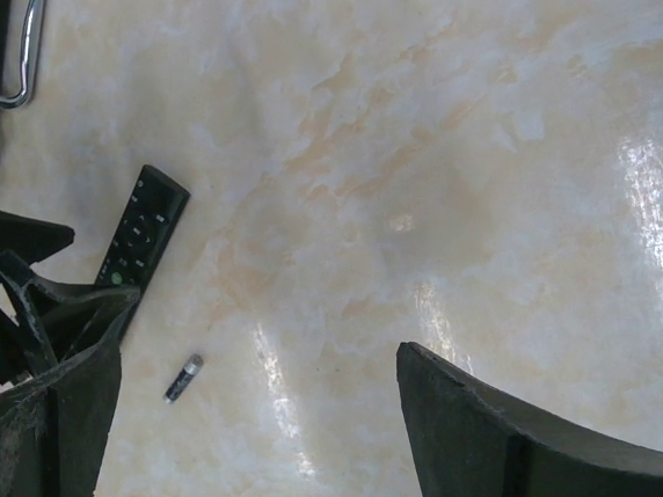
Estimate how much forward motion is left before the fingertips come level with the black remote control. Give it in meters. Reply in plain English.
=> Around 0.17m to go.
How should I move, left or right, to get my gripper in line with the black remote control? Reply in plain English.
=> Easy: left.
